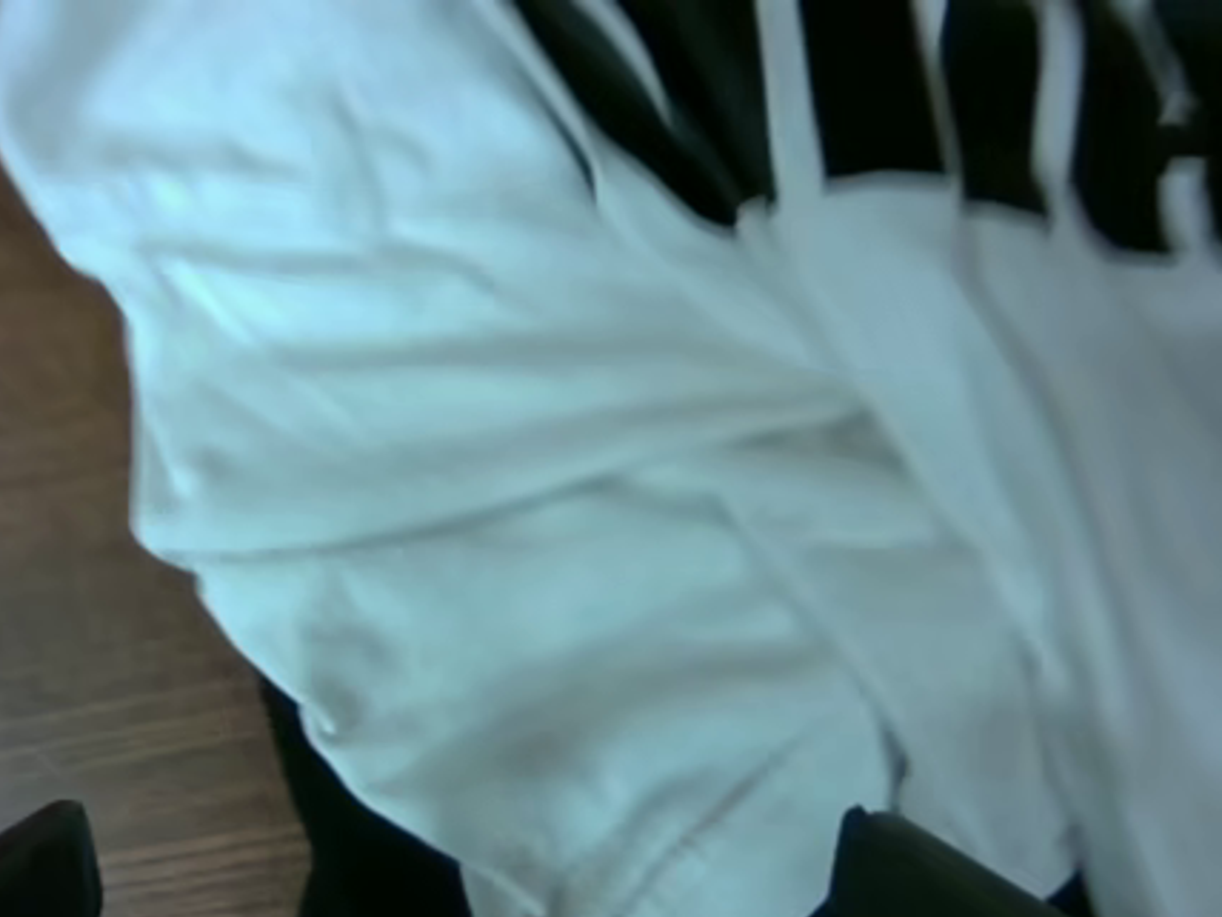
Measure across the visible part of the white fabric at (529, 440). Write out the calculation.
Real span ≈ 11.4 cm
Opposite edges: (229, 633), (772, 285)
Apparent span = sqrt((772 - 229)^2 + (633 - 285)^2) = 645 px
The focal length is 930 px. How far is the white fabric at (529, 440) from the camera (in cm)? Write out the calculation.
Distance = focal length * real span / apparent span = 930 * 11.4 / 645 = 16.4 cm
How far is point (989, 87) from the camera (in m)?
0.188
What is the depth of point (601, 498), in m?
0.160
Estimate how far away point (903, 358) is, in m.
0.160
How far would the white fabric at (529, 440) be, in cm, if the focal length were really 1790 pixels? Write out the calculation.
Distance = focal length * real span / apparent span = 1790 * 11.4 / 645 = 31.6 cm
